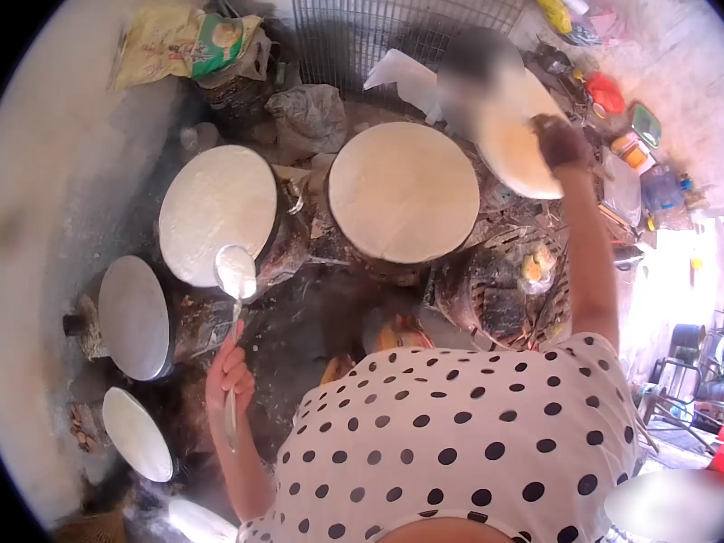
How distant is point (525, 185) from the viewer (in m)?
0.649

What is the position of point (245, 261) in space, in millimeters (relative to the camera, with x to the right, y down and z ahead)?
(-212, -18, 473)

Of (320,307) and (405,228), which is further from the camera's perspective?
(320,307)

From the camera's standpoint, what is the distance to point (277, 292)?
1.565 m

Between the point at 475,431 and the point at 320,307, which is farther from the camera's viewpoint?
the point at 320,307

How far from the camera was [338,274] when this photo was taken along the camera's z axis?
5.030ft

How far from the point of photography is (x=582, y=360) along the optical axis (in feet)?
0.716

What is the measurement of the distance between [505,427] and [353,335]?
1.328 meters

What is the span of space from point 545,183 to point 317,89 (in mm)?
1237

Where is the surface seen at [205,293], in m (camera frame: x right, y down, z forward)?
(-0.586, 0.077, 0.914)

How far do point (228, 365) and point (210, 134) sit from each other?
141.3 centimetres

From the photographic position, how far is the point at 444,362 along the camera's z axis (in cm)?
33.7

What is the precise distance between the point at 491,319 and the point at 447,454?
603 millimetres

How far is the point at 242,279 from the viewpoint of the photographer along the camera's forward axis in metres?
0.473

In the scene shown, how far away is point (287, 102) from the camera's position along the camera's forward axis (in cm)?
131.8

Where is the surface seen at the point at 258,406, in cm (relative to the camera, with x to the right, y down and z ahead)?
(-66.3, 83.1, 149.6)

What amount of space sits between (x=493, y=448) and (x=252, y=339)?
5.213 ft

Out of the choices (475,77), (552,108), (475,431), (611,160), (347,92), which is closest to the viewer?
(475,431)

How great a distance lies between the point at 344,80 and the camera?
1.414m

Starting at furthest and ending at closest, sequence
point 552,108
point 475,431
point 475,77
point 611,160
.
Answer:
point 611,160 → point 475,77 → point 552,108 → point 475,431

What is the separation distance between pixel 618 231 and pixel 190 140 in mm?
2250

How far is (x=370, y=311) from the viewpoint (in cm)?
146.0

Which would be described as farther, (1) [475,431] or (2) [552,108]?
(2) [552,108]
